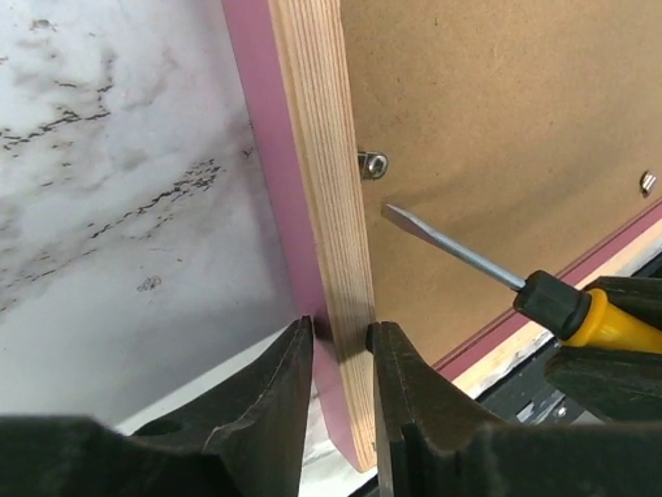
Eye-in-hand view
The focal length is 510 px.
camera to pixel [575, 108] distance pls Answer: I'd estimate 18.1 cm.
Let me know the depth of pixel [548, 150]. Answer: Pixel [548, 150] sits about 18.3 cm away.
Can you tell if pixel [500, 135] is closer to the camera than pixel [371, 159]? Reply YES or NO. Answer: NO
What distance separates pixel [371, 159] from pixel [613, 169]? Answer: That's roughly 14.7 cm.
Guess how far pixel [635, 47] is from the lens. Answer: About 18.7 cm.
